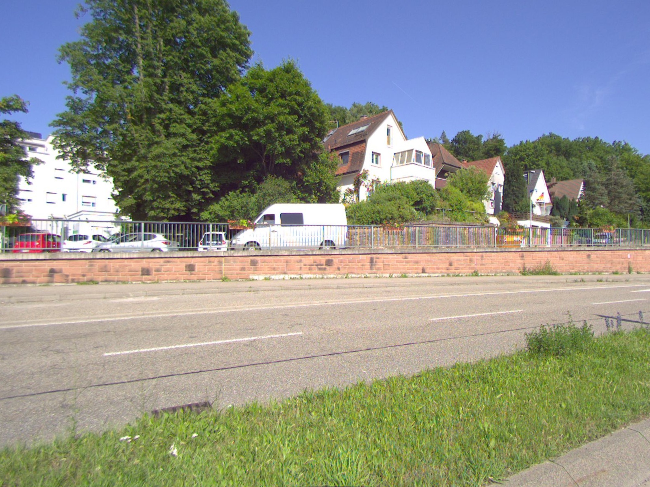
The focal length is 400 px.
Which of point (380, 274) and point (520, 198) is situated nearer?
point (380, 274)

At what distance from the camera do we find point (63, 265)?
12928 millimetres

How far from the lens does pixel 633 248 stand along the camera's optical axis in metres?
23.5

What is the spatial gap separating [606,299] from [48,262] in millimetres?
16687

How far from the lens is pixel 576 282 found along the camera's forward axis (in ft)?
52.5

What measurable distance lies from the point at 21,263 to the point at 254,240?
848cm

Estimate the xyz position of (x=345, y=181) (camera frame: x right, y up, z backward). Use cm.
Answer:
(179, 527, -3535)

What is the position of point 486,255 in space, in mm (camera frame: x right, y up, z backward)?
(8015, -592, -19611)

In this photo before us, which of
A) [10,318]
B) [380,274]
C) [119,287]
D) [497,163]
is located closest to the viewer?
[10,318]

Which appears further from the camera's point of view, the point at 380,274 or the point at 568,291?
the point at 380,274

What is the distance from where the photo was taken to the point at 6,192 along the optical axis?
39424mm

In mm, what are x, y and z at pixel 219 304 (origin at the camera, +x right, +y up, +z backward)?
(-2487, -1378, -9563)

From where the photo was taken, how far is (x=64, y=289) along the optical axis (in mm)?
10685

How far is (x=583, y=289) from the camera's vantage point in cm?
1378

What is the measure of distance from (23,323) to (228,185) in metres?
28.0

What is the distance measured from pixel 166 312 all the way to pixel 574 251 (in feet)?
70.9

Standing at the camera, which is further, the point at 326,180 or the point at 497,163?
the point at 497,163

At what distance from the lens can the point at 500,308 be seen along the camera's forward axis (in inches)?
365

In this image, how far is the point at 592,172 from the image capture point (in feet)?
229

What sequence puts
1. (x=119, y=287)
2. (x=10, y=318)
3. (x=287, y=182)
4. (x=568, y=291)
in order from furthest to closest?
1. (x=287, y=182)
2. (x=568, y=291)
3. (x=119, y=287)
4. (x=10, y=318)

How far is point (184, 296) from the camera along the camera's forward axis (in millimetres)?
10655

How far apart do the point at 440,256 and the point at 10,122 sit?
58.3 ft

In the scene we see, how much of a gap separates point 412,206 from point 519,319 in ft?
62.6
